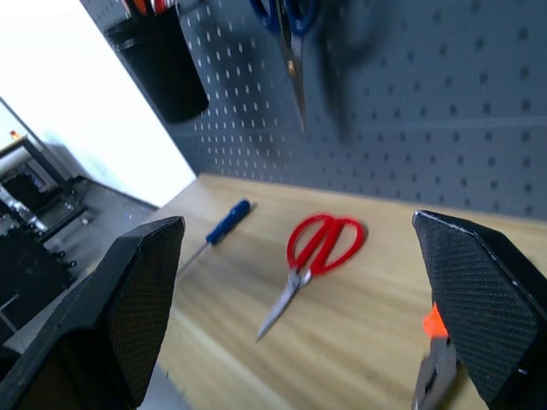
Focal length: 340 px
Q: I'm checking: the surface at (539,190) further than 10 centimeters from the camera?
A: yes
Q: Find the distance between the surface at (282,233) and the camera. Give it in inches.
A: ~17.5 inches
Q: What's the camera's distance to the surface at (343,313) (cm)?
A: ~30.8 centimeters
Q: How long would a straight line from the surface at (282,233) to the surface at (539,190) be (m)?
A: ~0.273 meters
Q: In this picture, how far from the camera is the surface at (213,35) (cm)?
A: ~39.3 centimeters
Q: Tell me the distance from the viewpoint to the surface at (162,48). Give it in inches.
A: ~13.7 inches
